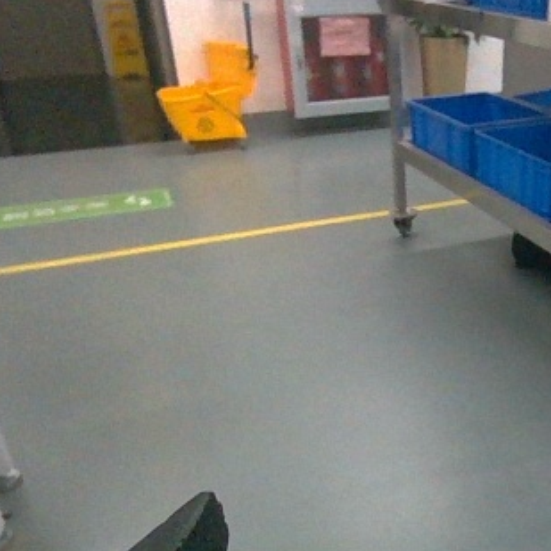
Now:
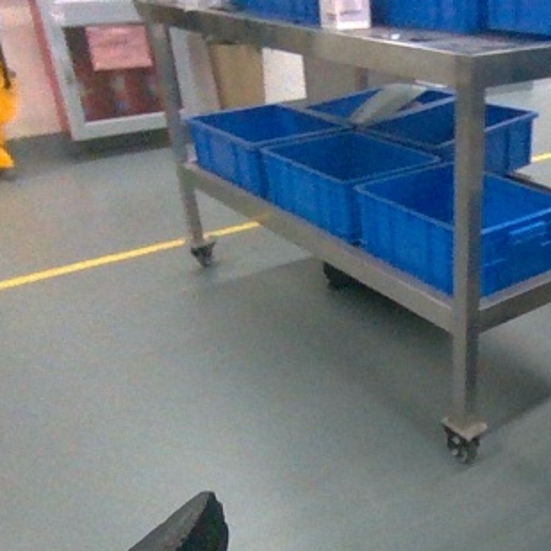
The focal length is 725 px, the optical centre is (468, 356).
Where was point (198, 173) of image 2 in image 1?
[413, 151]
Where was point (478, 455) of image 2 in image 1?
out of view
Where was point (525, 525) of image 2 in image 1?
out of view
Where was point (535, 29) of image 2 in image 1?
out of view
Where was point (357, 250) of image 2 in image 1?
out of view
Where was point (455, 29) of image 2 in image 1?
out of view
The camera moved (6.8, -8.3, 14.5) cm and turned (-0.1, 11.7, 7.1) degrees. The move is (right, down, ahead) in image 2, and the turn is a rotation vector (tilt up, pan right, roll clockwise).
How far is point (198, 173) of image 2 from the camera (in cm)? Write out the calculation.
Match in image 1: (413, 151)
Lens distortion: small
Corrected for the turn = (413, 151) rotated by (0.1, -11.7, -7.1) degrees = (233, 159)
Parallax in x = 233 - 198 = 35 px
Pixels from centre = 233 - 468 = -235 px
Depth = (focal length · move right - pixels from centre · move ahead) / parallax = (725 · 6.8 - (-235) · 14.5) / 35 = (4930 - (-3407.5)) / 35 = 8337.5 / 35 = 238.2 cm
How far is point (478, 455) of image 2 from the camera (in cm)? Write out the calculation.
Match in image 1: out of view, so can't triangulate
Estimated depth ≈ 171.5 cm
